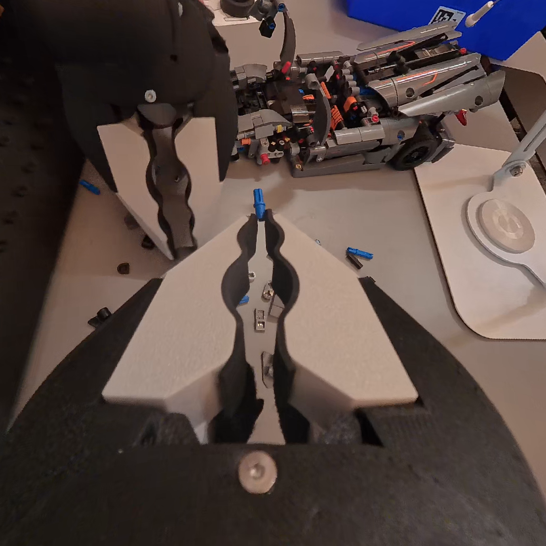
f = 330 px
### How far away does the blue pin at column 258, row 201 sit from the point where this was shot (m)?
0.153

### How far away does point column 220, row 144 sit from the point where this was shot (m)?
0.192

### How far away does point column 125, row 161 sit from the point where this was shot (m)?
0.186

### How far away does point column 541, row 384 sit from the point where this was shot (m)?
0.291

### How far away does point column 495, row 187 sit from the point where this was shot (m)?
0.364

### How far away does point column 529, row 216 sit from the point where this was shot (m)?
0.363

### What depth does the camera see point column 5, row 369 at (m)?
0.189

